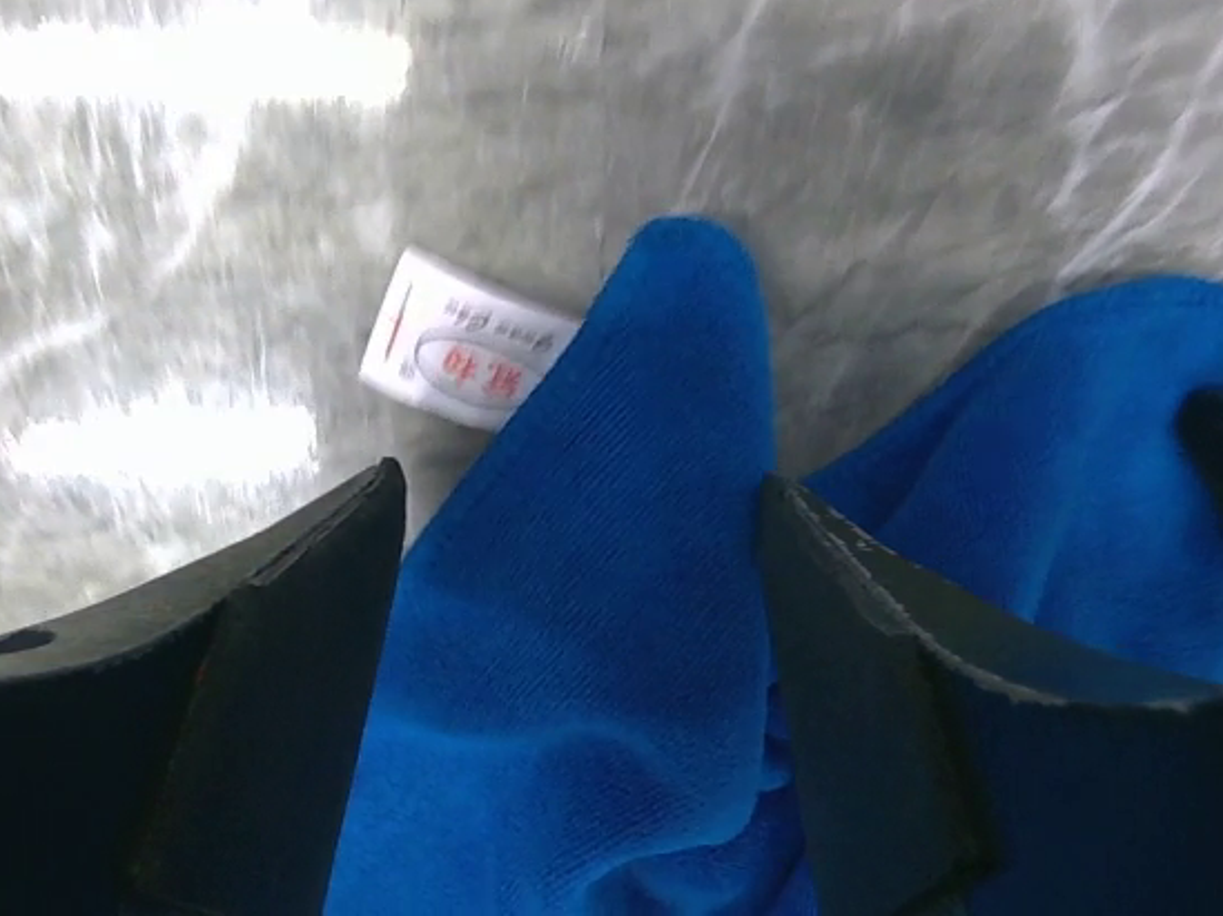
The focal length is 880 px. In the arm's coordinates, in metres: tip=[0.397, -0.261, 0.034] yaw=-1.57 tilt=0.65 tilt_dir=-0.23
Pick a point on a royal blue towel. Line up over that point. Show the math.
Royal blue towel: pixel (575, 749)
Where the gripper would land: (579, 489)
Error right in the picture ≈ -0.001 m
Error up in the picture ≈ -0.049 m
Picture right, in the arm's axes = (cos(yaw), sin(yaw)) = (cos(-1.57), sin(-1.57)) = (0.001, -1.000)
Picture up, in the arm's axes = (-sin(yaw), cos(yaw)) = (1.000, 0.001)
Move = error right × picture right + error up × picture up = -0.001 × (0.001, -1.000) + (-0.049) × (1.000, 0.001) = (-0.049, 0.001) m
Target = tip + move = (0.397, -0.261) + (-0.049, 0.001) = (0.348, -0.260) m
Distance to move = √((-0.049)² + 0.001²) = 0.049 m
Lined up before moving (within 0.02 m)? 0.049 ≥ 0.02, so no
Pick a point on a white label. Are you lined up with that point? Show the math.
White label: pixel (462, 348)
Where the gripper would land: (579, 489)
Error right in the picture ≈ -0.019 m
Error up in the picture ≈ 0.021 m
Picture right, in the arm's axes = (cos(yaw), sin(yaw)) = (cos(-1.57), sin(-1.57)) = (0.001, -1.000)
Picture up, in the arm's axes = (-sin(yaw), cos(yaw)) = (1.000, 0.001)
Move = error right × picture right + error up × picture up = -0.019 × (0.001, -1.000) + 0.021 × (1.000, 0.001) = (0.021, 0.019) m
Target = tip + move = (0.397, -0.261) + (0.021, 0.019) = (0.418, -0.242) m
Distance to move = √(0.021² + 0.019²) = 0.028 m
Lined up (within 0.02 m)? 0.028 ≥ 0.02, so no
